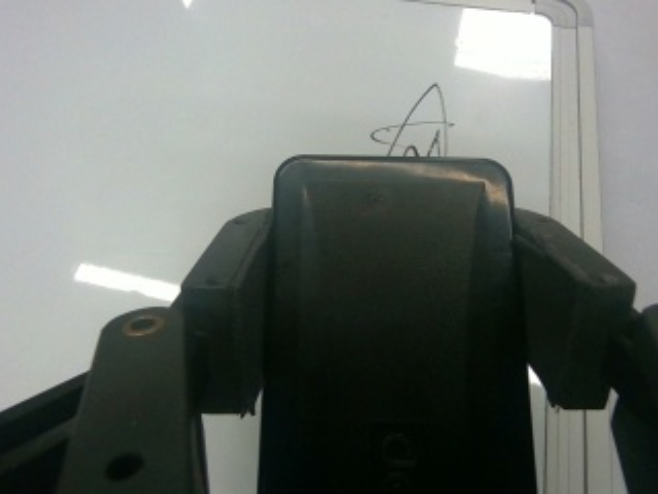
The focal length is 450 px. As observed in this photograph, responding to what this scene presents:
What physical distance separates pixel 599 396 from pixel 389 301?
1.56 inches

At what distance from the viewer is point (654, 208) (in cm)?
16.0

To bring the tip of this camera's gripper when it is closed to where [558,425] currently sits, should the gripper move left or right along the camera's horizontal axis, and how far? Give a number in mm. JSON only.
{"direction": "right", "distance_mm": 52}

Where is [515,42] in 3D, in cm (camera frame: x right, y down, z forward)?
(8.5, -9.3, 19.7)

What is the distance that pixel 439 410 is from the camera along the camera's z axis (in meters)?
0.078

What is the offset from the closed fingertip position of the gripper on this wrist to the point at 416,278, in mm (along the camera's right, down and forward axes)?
(1, 0, -26)

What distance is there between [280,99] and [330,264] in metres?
0.127

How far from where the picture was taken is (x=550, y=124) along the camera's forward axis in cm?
17.9

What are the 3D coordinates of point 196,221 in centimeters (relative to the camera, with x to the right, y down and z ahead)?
(-4.9, -1.0, 17.1)

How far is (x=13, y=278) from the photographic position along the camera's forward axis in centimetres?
16.6

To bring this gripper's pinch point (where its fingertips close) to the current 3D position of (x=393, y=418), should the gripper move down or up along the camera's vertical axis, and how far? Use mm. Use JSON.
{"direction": "down", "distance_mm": 24}

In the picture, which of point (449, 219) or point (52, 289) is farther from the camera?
point (52, 289)

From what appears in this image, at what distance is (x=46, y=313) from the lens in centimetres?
15.9

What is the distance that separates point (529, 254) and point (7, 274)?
17.5 centimetres

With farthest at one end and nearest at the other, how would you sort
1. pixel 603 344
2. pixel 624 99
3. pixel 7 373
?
pixel 624 99, pixel 7 373, pixel 603 344

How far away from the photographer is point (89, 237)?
0.562 feet

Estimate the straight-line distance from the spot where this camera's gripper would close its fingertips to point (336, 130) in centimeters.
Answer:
9.3

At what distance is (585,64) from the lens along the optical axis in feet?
0.607

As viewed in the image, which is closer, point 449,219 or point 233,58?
point 449,219

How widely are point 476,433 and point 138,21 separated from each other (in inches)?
9.21

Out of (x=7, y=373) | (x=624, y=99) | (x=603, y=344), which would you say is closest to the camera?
(x=603, y=344)

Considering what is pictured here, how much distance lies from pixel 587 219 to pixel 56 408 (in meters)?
0.163

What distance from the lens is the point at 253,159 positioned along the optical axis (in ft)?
0.597

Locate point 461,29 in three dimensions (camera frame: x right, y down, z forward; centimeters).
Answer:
(6.2, -10.1, 20.3)

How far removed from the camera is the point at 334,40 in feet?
0.674

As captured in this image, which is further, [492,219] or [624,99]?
[624,99]

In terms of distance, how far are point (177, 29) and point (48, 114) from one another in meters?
0.069
